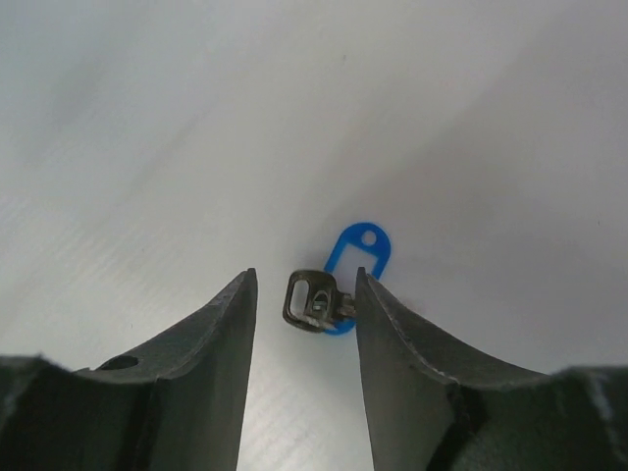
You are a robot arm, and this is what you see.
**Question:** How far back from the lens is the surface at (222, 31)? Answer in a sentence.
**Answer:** Seen from the camera, the surface at (222, 31) lies at a depth of 0.194 m.

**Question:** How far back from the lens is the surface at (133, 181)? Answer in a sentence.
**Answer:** Seen from the camera, the surface at (133, 181) lies at a depth of 0.194 m.

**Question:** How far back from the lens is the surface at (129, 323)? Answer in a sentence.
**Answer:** Seen from the camera, the surface at (129, 323) lies at a depth of 0.189 m.

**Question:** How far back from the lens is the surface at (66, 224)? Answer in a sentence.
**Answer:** Seen from the camera, the surface at (66, 224) lies at a depth of 0.196 m.

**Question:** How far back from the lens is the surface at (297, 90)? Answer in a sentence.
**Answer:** Seen from the camera, the surface at (297, 90) lies at a depth of 0.188 m.

